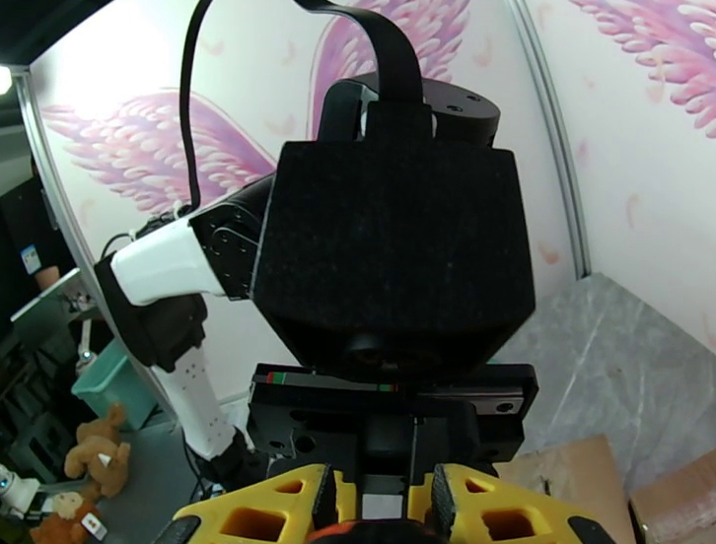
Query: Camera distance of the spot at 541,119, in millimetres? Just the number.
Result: 754
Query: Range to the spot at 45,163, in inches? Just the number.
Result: 26.6
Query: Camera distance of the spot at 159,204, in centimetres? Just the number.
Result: 76.3
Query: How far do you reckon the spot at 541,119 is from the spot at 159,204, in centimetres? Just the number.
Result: 80.1
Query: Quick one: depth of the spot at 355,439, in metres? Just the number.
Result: 0.118
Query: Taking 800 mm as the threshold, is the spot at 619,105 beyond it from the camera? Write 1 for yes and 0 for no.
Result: 0
